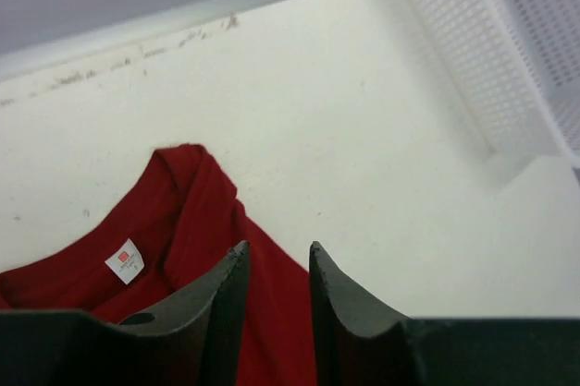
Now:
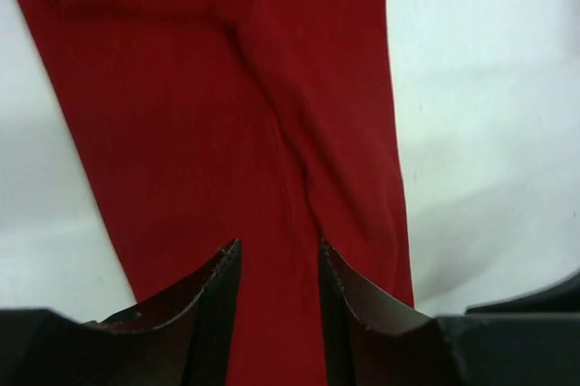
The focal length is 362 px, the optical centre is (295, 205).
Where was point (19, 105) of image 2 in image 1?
out of view
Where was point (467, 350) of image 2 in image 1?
on the gripper
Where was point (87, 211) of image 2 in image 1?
out of view
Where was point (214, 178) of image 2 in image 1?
out of view
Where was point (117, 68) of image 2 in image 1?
out of view
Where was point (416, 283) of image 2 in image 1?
out of view
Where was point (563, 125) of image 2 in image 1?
[525, 231]
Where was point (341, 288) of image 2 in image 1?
on the gripper
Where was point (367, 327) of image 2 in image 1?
on the gripper
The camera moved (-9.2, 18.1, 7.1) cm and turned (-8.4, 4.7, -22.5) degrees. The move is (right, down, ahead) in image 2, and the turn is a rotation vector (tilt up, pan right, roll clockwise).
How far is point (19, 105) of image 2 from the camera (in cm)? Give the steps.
Match in image 1: out of view, so can't triangulate
Depth ≈ 18.4 cm
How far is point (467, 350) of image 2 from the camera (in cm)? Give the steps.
Match in image 1: it moves with the camera, so can't triangulate
Depth ≈ 3.4 cm
